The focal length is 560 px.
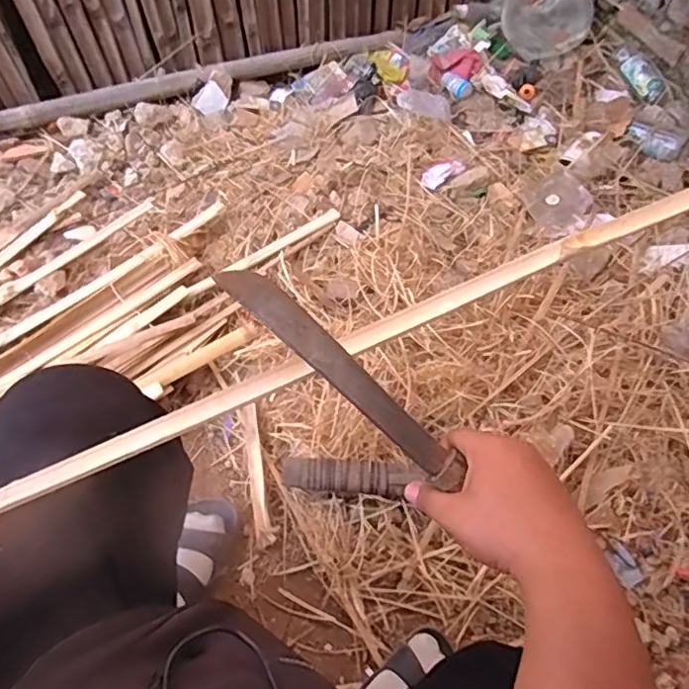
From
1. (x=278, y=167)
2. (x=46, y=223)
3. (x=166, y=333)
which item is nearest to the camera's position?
(x=166, y=333)

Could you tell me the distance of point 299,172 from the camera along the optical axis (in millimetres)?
1167

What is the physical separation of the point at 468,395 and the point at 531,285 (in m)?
0.213

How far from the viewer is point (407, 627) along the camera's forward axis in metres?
0.762

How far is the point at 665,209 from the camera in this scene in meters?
0.457

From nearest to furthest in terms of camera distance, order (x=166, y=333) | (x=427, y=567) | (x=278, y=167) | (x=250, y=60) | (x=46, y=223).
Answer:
(x=427, y=567), (x=166, y=333), (x=46, y=223), (x=278, y=167), (x=250, y=60)

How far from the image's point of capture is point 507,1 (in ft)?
4.360

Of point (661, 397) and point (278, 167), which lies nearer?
point (661, 397)

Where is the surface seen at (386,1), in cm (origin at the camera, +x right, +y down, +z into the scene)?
(9.8, -81.4, 133.0)

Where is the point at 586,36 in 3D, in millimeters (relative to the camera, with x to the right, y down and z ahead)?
(572, -728, 1331)

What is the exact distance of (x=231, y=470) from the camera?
870mm

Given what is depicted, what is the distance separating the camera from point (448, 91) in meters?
1.290

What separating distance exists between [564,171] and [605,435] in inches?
22.60

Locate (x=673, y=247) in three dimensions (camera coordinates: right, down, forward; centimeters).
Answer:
(59.4, -17.5, 102.2)

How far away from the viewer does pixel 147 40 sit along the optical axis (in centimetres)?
117.3

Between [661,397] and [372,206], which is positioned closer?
[661,397]

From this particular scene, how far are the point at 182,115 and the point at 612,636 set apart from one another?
1.233m

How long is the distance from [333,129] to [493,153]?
352mm

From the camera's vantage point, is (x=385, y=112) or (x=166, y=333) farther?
(x=385, y=112)

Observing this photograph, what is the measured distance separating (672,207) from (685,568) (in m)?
0.554

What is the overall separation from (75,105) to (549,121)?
101.0cm

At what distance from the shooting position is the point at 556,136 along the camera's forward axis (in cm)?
120.0

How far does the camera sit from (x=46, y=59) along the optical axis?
1.119 metres
